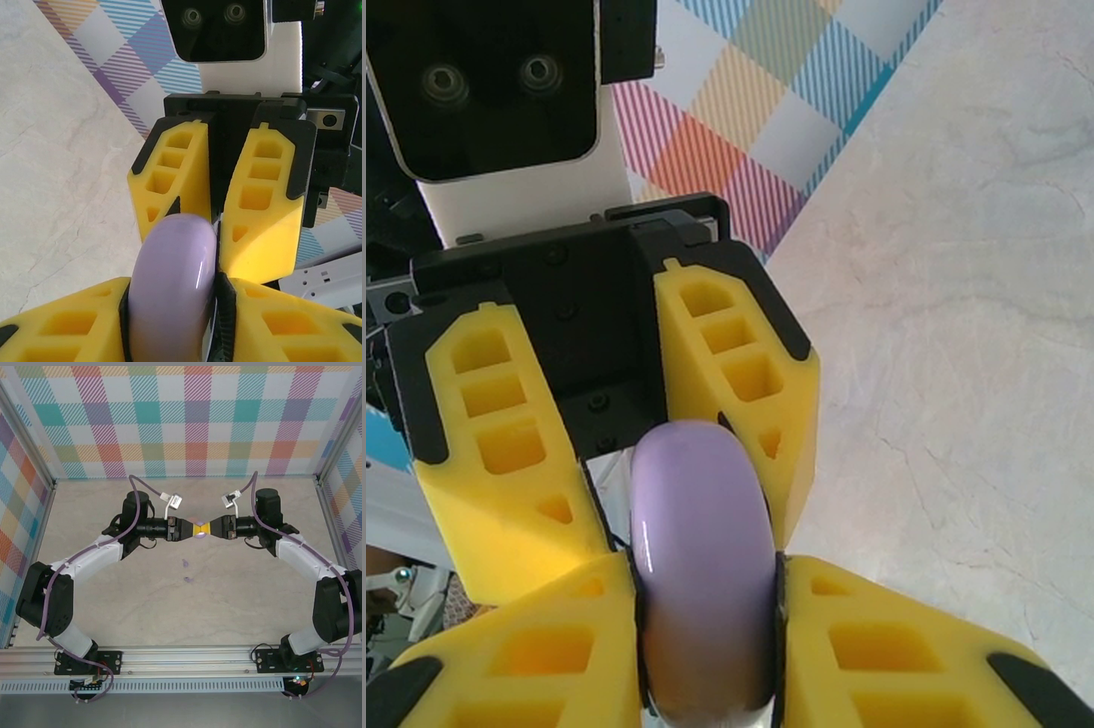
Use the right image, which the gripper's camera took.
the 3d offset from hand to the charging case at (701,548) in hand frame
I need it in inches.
left by 0.1, up by 0.7, back by 0.3

